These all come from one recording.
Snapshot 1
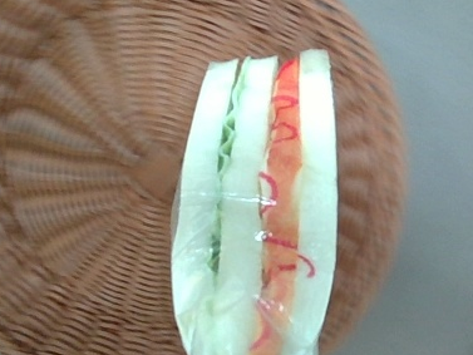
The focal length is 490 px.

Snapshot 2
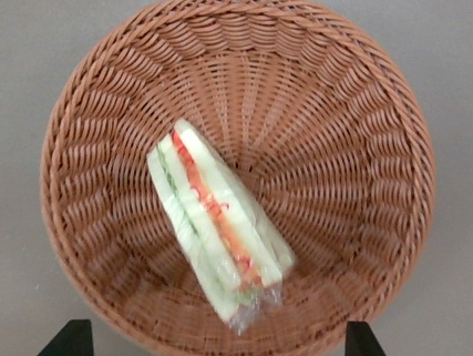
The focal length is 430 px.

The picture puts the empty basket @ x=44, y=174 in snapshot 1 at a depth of 335 millimeters.
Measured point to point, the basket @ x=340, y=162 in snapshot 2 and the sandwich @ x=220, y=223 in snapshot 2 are 127 millimeters apart.
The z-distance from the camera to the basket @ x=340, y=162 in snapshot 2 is 352 millimeters.
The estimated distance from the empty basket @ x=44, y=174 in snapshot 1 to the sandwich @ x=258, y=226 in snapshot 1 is 228 millimeters.
